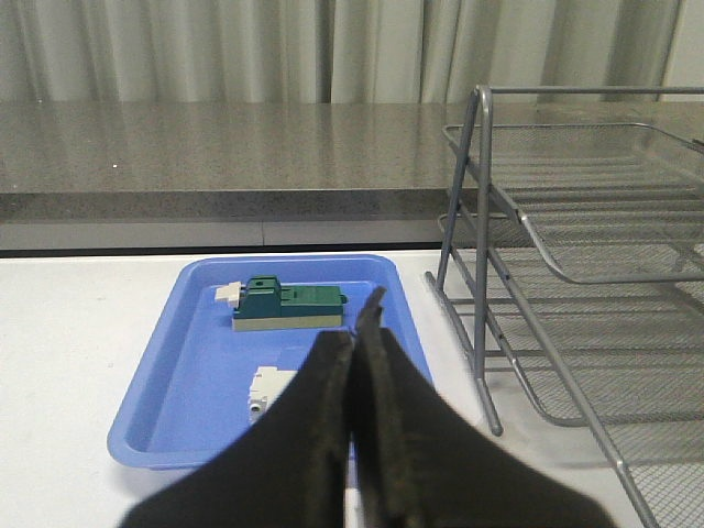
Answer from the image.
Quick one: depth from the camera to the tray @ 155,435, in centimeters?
roughly 44.8 centimeters

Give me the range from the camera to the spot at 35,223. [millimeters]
roughly 729 millimeters

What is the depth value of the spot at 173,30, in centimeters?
roughly 117.8 centimeters

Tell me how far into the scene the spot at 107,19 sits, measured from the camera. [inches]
roughly 45.8 inches

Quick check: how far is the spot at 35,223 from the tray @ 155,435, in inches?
roughly 16.8 inches

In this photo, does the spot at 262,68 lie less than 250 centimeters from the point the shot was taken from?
yes

